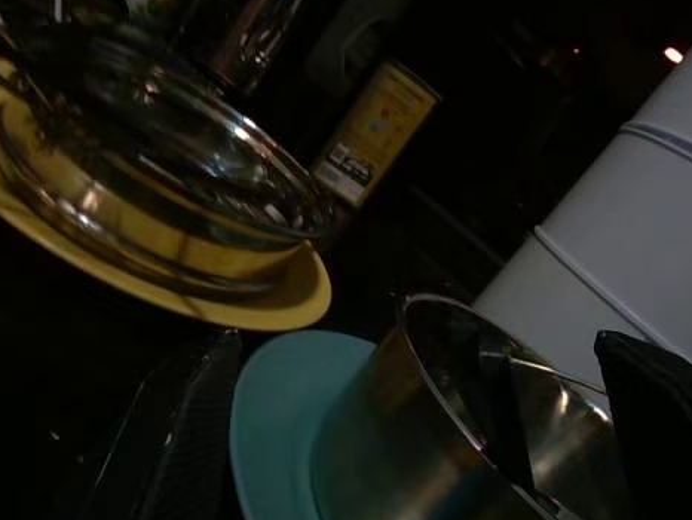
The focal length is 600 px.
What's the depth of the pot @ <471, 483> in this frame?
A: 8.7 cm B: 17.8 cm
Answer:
B
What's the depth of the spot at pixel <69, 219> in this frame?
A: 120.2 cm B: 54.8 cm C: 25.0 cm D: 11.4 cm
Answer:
C
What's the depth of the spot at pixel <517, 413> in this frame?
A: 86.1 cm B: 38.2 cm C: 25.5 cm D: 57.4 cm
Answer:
C
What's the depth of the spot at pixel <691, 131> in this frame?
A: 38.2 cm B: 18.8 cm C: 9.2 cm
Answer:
A
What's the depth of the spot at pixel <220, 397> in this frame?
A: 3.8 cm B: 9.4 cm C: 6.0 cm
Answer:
B
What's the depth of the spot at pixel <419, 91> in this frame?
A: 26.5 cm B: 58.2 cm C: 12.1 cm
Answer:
B
